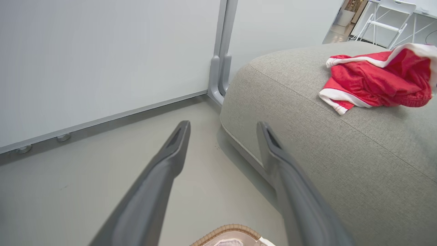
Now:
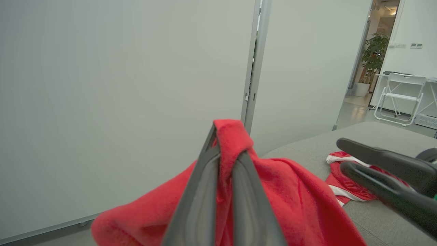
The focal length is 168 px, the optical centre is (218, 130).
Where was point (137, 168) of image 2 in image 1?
[73, 79]
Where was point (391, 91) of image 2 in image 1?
[376, 20]
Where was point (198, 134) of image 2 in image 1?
[157, 31]
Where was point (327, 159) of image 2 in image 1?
[328, 62]
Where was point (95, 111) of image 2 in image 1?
out of view
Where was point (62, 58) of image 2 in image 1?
out of view
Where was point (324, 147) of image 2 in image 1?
[319, 54]
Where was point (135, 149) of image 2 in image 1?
[61, 47]
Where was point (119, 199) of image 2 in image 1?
[59, 122]
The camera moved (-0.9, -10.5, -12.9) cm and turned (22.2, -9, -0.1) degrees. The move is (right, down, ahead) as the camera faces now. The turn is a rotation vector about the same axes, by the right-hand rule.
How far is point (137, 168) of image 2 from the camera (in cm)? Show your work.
In image 1: (73, 79)
Lens distortion: too large to triangulate
Depth by eye ≈ 66.8 cm
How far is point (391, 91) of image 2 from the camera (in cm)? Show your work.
In image 1: (376, 20)
Lens distortion: too large to triangulate
Depth by eye ≈ 270.3 cm
